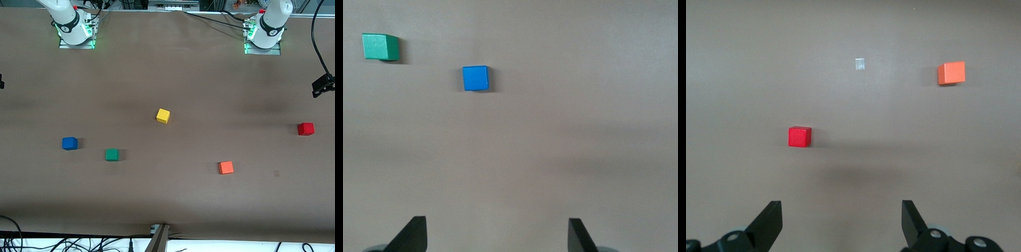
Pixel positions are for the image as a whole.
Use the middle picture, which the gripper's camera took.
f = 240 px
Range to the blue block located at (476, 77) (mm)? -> 514mm.
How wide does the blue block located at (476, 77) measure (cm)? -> 6cm.
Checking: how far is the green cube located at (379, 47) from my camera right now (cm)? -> 49cm.
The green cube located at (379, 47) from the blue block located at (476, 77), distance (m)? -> 0.20m.
